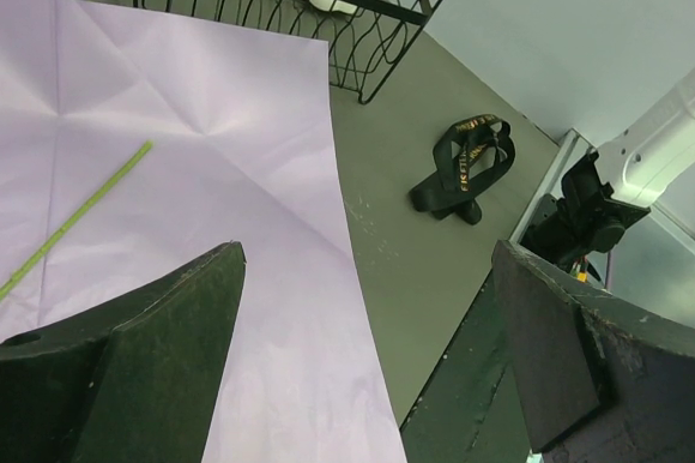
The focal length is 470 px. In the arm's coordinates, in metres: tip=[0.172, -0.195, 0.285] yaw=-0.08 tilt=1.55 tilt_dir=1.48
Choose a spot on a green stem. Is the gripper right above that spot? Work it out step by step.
Green stem: pixel (17, 276)
Where the gripper would land: (221, 429)
Gap right in the image: about -0.168 m
Gap up in the image: about 0.085 m
Image right, in the arm's axes = (cos(yaw), sin(yaw)) = (cos(-0.08), sin(-0.08)) = (0.997, -0.080)
Image up, in the arm's axes = (-sin(yaw), cos(yaw)) = (0.080, 0.997)
Move = gap right * image right + gap up * image up = -0.168 * (0.997, -0.080) + 0.085 * (0.080, 0.997) = (-0.161, 0.098) m
Target = tip + move = (0.172, -0.195) + (-0.161, 0.098) = (0.011, -0.097) m
Distance to move = sqrt((-0.161)^2 + 0.098^2) = 0.188 m
Lined up (within 0.02 m)? 0.188 >= 0.02, so no
